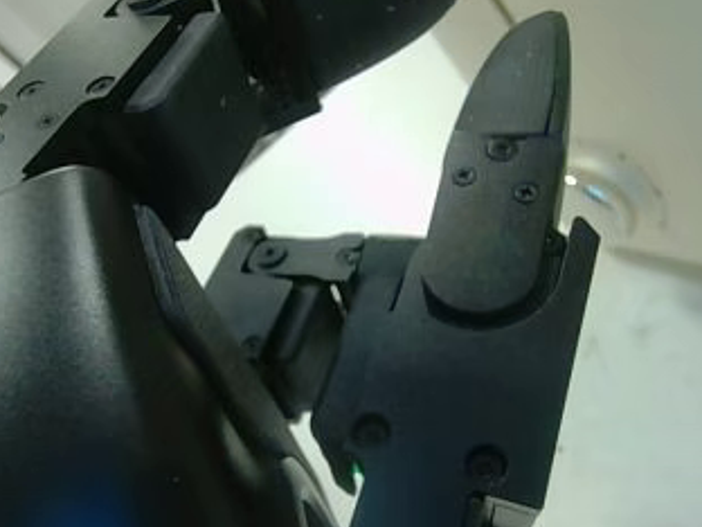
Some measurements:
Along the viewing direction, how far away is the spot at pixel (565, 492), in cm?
Approx. 18.6 centimeters.
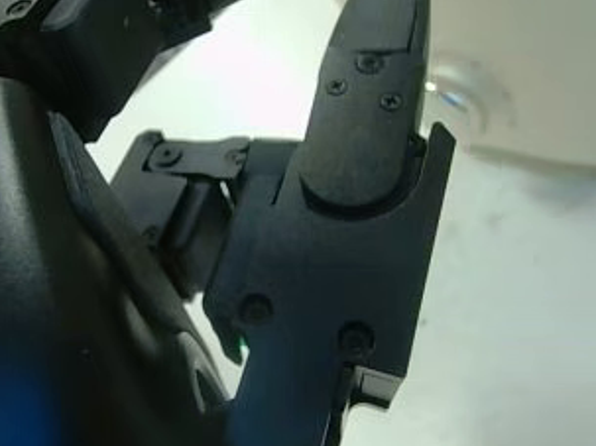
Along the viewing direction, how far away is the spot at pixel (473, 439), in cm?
Approx. 17.4 centimeters.
